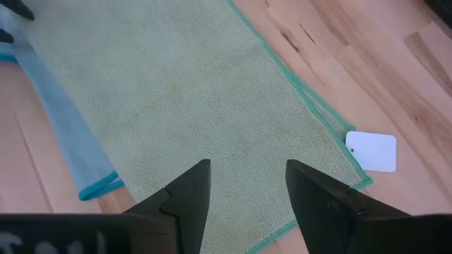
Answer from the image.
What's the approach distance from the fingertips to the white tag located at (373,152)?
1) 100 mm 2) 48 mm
1)

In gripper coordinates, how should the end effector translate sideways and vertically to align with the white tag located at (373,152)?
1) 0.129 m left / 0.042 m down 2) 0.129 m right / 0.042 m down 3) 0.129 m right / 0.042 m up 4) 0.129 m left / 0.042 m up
2)

